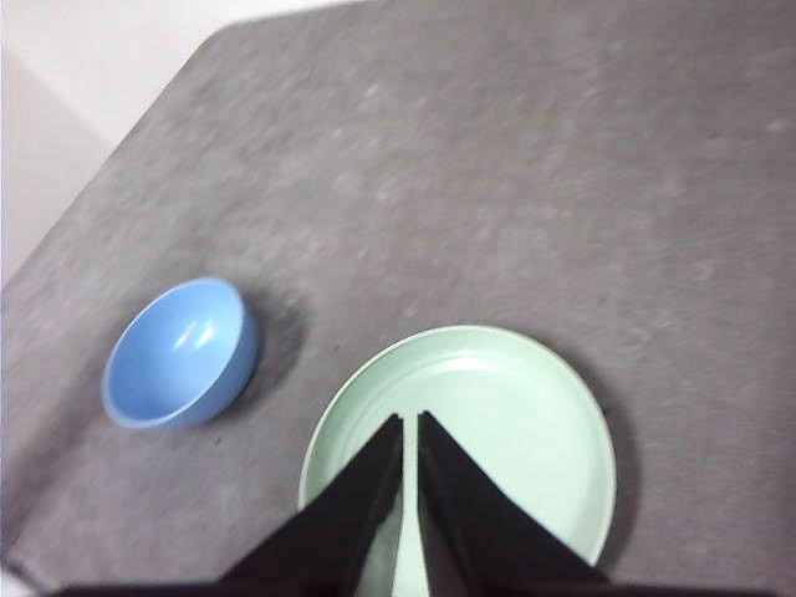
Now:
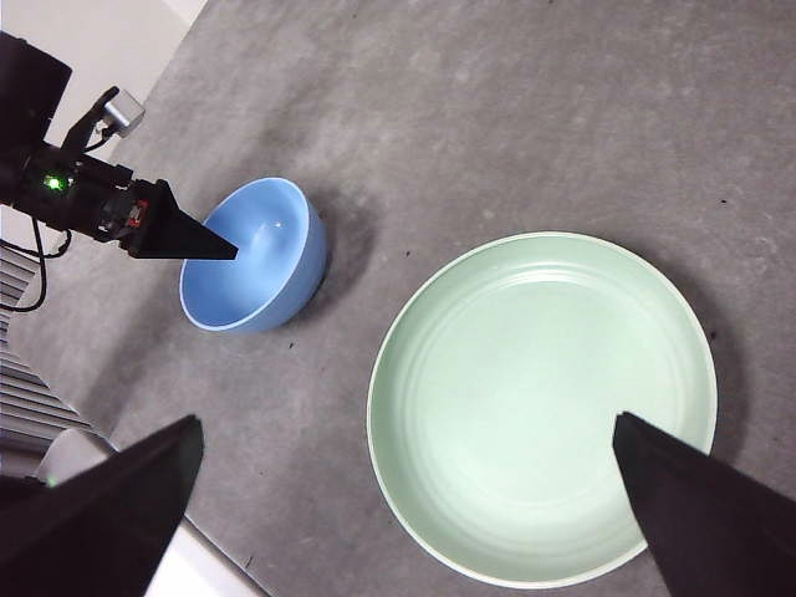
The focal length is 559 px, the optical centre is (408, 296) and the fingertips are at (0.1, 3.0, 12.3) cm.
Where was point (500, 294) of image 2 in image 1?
[425, 380]
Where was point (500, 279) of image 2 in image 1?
[424, 367]
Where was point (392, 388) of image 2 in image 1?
[323, 476]
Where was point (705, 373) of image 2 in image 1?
[603, 445]
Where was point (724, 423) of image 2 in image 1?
[622, 488]
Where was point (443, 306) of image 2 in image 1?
[372, 394]
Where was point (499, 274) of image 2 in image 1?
[423, 363]
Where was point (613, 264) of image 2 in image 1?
[521, 353]
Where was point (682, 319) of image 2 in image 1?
[580, 398]
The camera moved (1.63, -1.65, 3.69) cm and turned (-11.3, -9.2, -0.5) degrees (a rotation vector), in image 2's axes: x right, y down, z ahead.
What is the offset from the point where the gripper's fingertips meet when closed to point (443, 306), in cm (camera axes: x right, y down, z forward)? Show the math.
Match in image 1: (372, 394)
Lens distortion: small
Corrected for the turn = (372, 394) rotated by (11.3, 9.2, 0.5) degrees = (462, 283)
Disparity in y = 283 - 306 = -23 px
Pixels from centre = 283 - 296 = -13 px
Depth = (focal length * move down - pixels from centre * move ahead) / disparity = (559 * (-1.65) - (-13) * 3.69) / (-23) = (-922.35 - (-47.97)) / (-23) = -874.38 / (-23) = 38.0 cm
Right of the camera = (x - centre x) * depth / focal length = (443 - 408) * 38.0 / 559 = 2.4 cm
Down from the camera = (y - centre y) * depth / focal length = (306 - 296) * 38.0 / 559 = 0.7 cm
Offset = (right, down, depth) - fingertips = (2.4, 0.7, 38.0) - (0.1, 3.0, 12.3) = (2.3, -2.3, 25.7) cm
Is that point where the fingertips would close? no
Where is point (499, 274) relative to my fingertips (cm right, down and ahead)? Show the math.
Match in image 1: (423, 363)
Lens distortion: small
Corrected for the turn = (423, 363) rotated by (11.3, 9.2, 0.5) degrees = (514, 253)
Disparity in y = 253 - 274 = -21 px
Pixels from centre = 253 - 296 = -43 px
Depth = (focal length * move down - pixels from centre * move ahead) / disparity = (559 * (-1.65) - (-43) * 3.69) / (-21) = (-922.35 - (-158.67)) / (-21) = -763.68 / (-21) = 36.4 cm
Right of the camera = (x - centre x) * depth / focal length = (499 - 408) * 36.4 / 559 = 5.9 cm
Down from the camera = (y - centre y) * depth / focal length = (274 - 296) * 36.4 / 559 = -1.4 cm
Offset = (right, down, depth) - fingertips = (5.9, -1.4, 36.4) - (0.1, 3.0, 12.3) = (5.8, -4.4, 24.1) cm
Is that point where the fingertips would close? no
